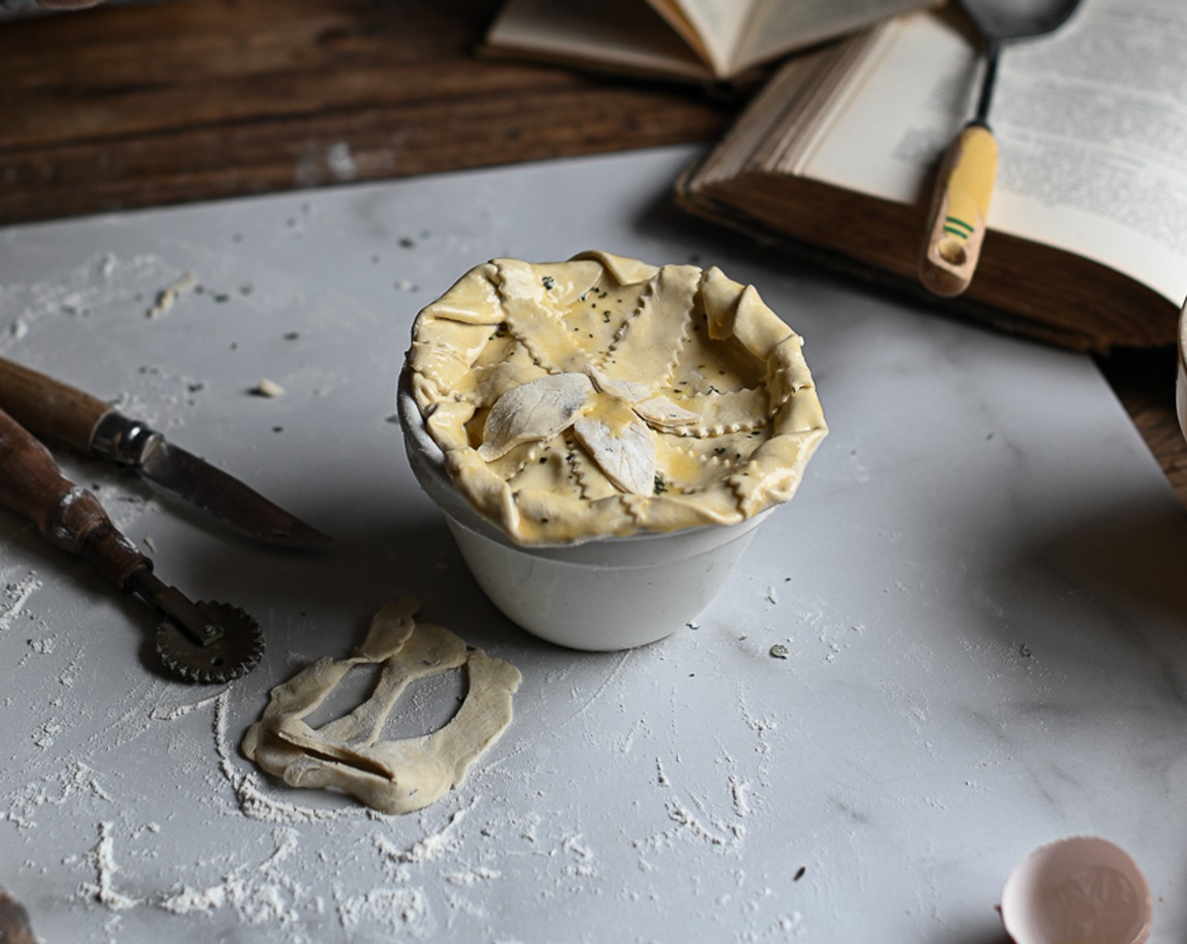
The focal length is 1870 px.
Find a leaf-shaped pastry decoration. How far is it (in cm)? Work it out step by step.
Pixel: (533, 412)
Opposite edges: (479, 447), (589, 379)
Apparent size = √((589 - 479)² + (447 - 379)²) = 129 px
Actual size ≈ 4.5 cm
Depth = focal length · actual size / apparent size = 1870 · 4.5 / 129 = 65.2 cm
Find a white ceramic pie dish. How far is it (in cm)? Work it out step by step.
Pixel: (582, 571)
Opposite edges: (410, 464), (703, 607)
Apparent size = √((703 - 410)² + (607 - 464)²) = 326 px
Actual size ≈ 11.1 cm
Depth = focal length · actual size / apparent size = 1870 · 11.1 / 326 = 63.7 cm
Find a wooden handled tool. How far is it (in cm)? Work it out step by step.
Pixel: (959, 211)
Opposite edges: (942, 295), (980, 124)
Apparent size = √((980 - 942)² + (295 - 124)²) = 175 px
Actual size ≈ 7.3 cm
Depth = focal length · actual size / apparent size = 1870 · 7.3 / 175 = 78.0 cm
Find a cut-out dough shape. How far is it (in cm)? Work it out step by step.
Pixel: (364, 726)
Opposite edges: (250, 758), (519, 676)
Apparent size = √((519 - 250)² + (758 - 676)²) = 281 px
Actual size ≈ 9.8 cm
Depth = focal length · actual size / apparent size = 1870 · 9.8 / 281 = 65.2 cm
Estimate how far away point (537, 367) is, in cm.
67.0
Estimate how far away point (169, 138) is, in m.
0.947
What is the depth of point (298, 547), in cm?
72.3
